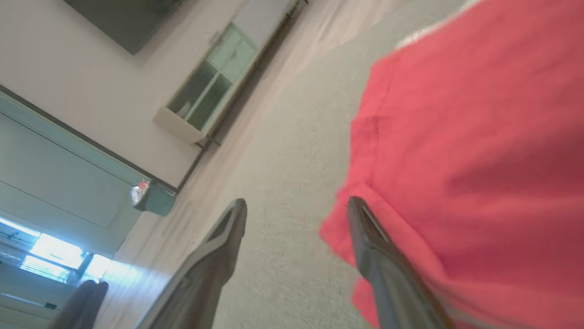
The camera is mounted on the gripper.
- Which of these two is further from the camera: the point at (317, 254), the point at (403, 16)?
= point at (403, 16)
- Who is nearer to the camera, the point at (269, 321) or the point at (135, 282)?
= point at (269, 321)
- Which is further off, the point at (119, 233) or the point at (440, 42)?
= point at (119, 233)
